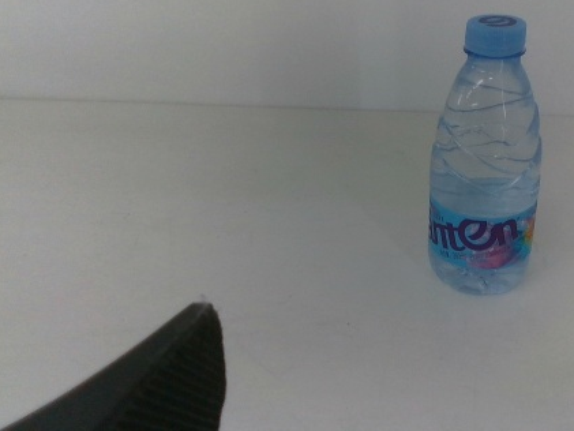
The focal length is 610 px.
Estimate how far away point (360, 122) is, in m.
0.620
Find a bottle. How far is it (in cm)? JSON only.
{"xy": [486, 156], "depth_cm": 33.9}
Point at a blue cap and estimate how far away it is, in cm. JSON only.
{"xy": [495, 30], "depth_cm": 31.2}
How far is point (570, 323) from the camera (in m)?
0.362
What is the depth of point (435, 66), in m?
0.606
